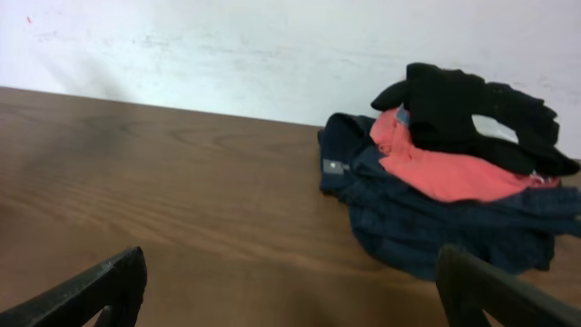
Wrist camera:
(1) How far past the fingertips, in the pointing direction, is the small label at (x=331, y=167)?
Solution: 0.318 m
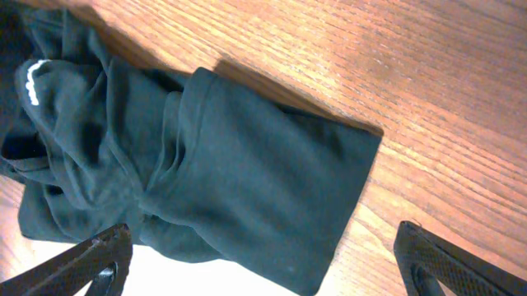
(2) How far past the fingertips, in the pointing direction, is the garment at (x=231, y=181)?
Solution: 0.134 m
